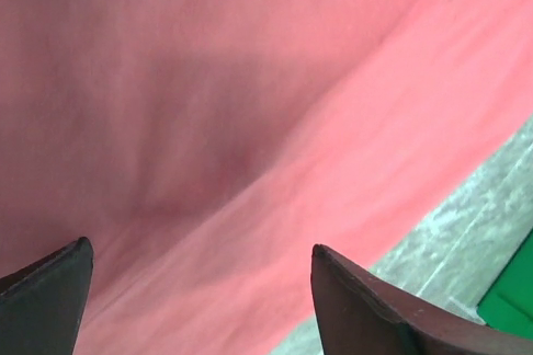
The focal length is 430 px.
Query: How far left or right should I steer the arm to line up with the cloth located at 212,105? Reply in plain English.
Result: From here, 0.4 cm right.
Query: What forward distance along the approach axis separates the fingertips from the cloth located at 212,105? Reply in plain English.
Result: About 4.4 cm.
